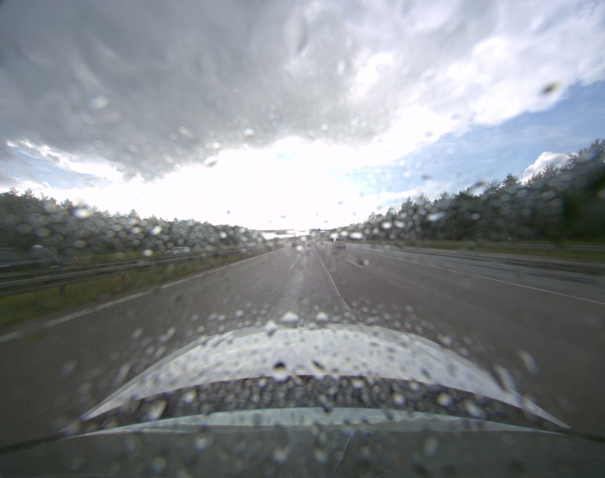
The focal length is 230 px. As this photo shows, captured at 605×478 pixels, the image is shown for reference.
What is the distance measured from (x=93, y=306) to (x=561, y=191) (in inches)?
1383

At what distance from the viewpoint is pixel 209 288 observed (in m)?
7.60

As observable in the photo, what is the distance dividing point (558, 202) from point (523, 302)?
25.8 meters

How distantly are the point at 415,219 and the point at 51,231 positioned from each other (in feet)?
259

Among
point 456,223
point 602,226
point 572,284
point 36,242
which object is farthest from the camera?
point 36,242

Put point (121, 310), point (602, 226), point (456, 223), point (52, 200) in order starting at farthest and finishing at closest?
point (52, 200), point (456, 223), point (602, 226), point (121, 310)

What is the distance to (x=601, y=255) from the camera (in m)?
13.9

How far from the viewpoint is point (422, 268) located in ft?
36.7

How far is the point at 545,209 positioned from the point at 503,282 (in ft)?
80.1

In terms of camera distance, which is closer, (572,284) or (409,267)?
(572,284)

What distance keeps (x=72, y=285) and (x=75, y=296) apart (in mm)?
300

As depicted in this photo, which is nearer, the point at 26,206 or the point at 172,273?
the point at 172,273

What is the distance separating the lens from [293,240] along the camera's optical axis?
53938 mm

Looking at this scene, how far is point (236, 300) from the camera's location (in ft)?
19.1

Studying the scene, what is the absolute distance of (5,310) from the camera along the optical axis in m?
4.81

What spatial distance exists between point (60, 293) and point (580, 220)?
34142 mm

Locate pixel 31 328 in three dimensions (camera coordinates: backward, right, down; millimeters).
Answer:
(-4184, -5091, 1665)

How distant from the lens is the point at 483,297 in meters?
5.70

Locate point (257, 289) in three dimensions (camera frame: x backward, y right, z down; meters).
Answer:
(-7.03, -1.55, 1.58)

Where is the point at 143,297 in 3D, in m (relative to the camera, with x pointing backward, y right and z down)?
(-6.51, -4.68, 1.69)

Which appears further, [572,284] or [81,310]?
[572,284]

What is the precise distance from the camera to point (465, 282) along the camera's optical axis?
7.64 meters

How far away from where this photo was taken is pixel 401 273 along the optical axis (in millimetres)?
9807
